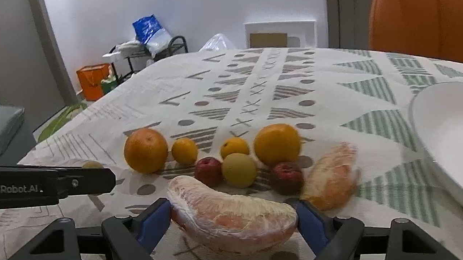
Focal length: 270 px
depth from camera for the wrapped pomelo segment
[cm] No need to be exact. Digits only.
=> 11
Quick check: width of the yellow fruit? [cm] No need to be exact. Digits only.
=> 3
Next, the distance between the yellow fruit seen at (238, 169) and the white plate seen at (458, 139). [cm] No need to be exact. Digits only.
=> 22
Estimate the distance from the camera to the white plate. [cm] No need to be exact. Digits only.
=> 20
